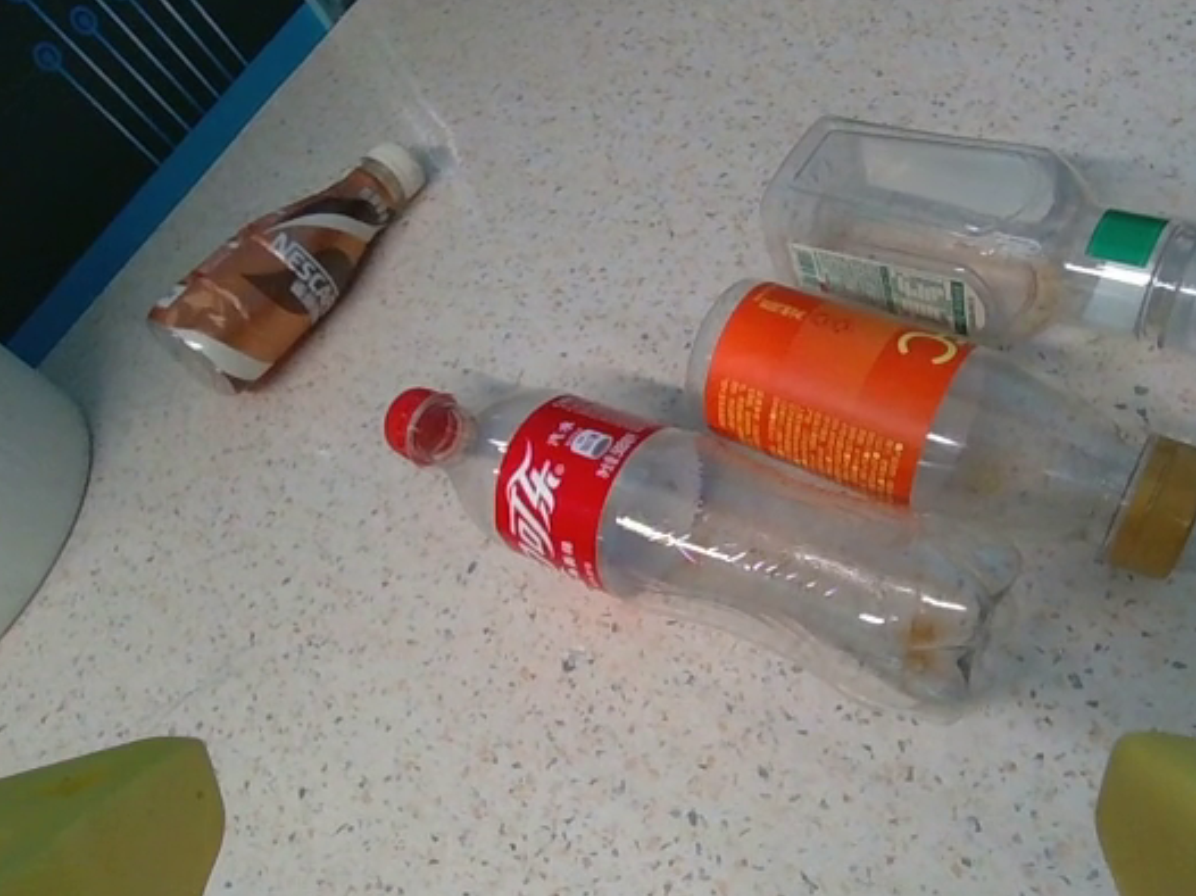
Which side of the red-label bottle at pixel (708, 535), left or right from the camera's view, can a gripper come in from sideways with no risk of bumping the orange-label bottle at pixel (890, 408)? left
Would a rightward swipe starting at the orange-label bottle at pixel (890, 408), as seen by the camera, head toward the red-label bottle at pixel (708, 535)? no
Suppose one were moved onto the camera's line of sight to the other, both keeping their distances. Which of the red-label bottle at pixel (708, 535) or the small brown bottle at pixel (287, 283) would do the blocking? the red-label bottle
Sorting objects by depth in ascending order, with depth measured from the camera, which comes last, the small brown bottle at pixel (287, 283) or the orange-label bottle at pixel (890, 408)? the small brown bottle
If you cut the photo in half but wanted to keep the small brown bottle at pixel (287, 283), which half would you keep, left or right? left
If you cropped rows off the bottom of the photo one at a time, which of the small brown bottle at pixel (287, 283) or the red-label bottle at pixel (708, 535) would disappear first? the red-label bottle
